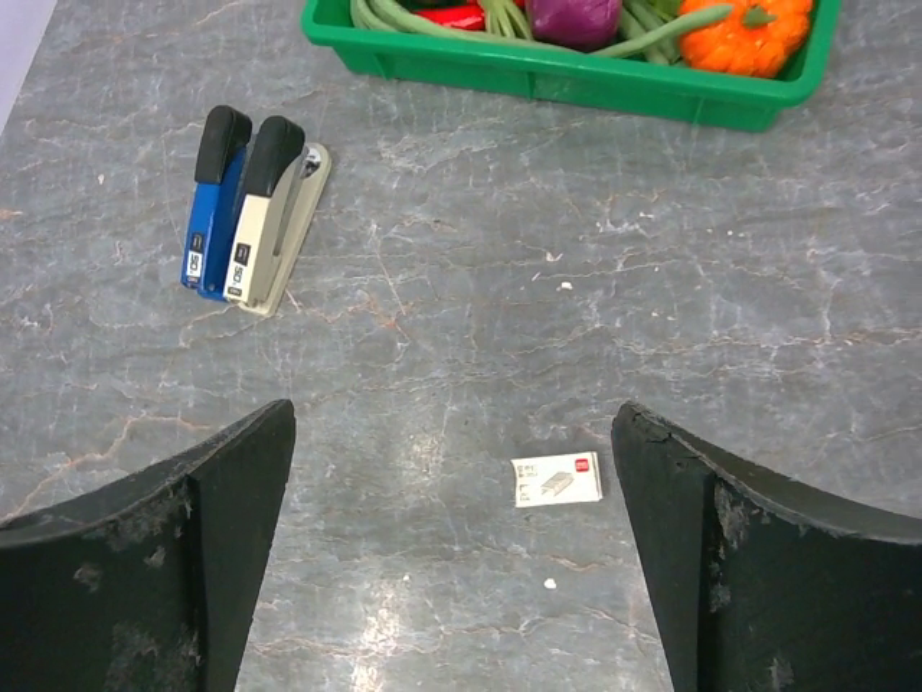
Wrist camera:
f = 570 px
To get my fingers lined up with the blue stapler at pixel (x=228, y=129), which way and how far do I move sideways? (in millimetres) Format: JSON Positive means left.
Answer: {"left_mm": 173}
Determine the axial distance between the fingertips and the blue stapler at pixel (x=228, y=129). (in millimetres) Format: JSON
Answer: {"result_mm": 330}
